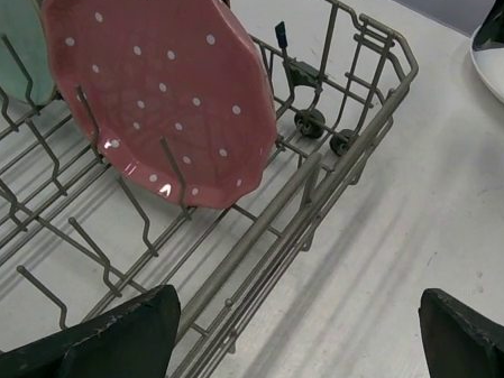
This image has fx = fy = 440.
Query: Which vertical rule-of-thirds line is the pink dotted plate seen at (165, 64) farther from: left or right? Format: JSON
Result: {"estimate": "right"}
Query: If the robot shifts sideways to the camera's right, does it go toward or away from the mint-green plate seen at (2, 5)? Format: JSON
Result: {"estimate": "away from"}
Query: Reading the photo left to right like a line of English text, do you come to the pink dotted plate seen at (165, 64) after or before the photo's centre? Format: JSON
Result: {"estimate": "before"}
